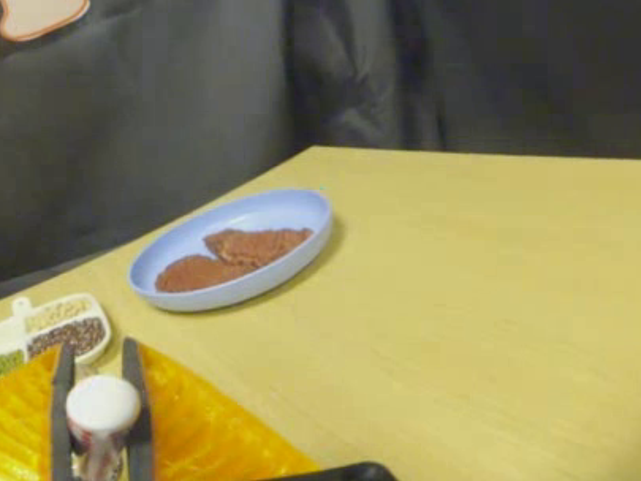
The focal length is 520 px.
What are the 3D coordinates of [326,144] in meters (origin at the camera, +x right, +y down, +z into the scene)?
(0.014, -0.178, 0.857)

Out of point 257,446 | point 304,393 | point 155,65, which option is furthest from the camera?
point 155,65

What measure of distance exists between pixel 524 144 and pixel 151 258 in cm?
73.2

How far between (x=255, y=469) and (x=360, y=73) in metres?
0.843

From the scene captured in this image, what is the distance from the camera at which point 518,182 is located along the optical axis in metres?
0.493

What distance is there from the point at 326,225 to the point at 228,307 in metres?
0.115

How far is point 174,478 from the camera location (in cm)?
9.0

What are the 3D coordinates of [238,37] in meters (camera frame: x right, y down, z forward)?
(-0.112, -0.357, 0.740)

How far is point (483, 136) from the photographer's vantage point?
966mm

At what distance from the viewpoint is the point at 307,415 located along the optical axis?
0.964 ft

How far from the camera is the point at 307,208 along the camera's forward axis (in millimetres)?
521

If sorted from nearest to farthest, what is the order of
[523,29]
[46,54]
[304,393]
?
[304,393]
[46,54]
[523,29]

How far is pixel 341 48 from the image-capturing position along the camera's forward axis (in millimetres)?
833

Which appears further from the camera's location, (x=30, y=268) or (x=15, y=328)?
(x=30, y=268)

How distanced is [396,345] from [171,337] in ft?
0.585

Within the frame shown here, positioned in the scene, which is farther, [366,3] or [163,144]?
[366,3]

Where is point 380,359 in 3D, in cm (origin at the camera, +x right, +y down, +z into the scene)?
(4.4, 8.7, 32.7)

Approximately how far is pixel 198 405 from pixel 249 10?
0.771 meters

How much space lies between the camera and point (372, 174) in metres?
0.618

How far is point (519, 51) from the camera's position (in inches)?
32.86

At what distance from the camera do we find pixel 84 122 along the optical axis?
0.686 metres

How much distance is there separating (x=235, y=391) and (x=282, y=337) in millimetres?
62

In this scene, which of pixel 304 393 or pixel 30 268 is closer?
pixel 304 393
